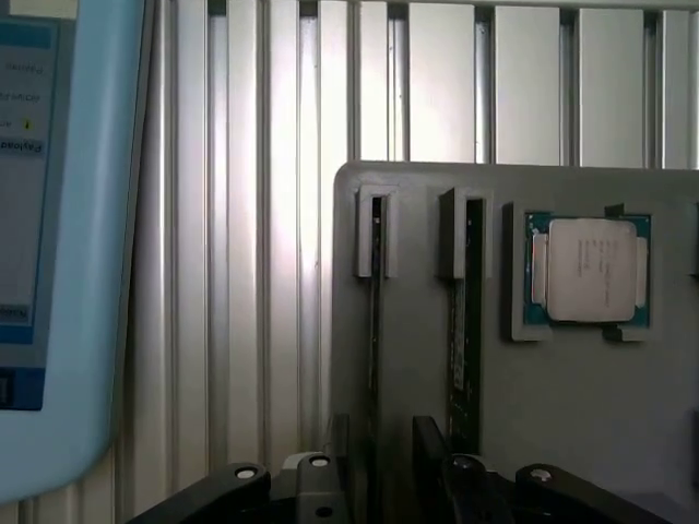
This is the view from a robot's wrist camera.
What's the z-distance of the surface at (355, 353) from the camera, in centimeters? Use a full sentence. The z-distance from the camera to the surface at (355, 353) is 18.4 centimeters.
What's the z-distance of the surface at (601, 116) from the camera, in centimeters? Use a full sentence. The z-distance from the camera to the surface at (601, 116) is 19.6 centimeters.
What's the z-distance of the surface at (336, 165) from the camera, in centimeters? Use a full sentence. The z-distance from the camera to the surface at (336, 165) is 19.1 centimeters.
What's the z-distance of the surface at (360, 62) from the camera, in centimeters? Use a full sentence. The z-distance from the camera to the surface at (360, 62) is 19.2 centimeters.
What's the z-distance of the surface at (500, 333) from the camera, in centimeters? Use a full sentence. The z-distance from the camera to the surface at (500, 333) is 18.6 centimeters.
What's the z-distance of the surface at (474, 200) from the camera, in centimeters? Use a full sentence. The z-distance from the camera to the surface at (474, 200) is 16.3 centimeters.
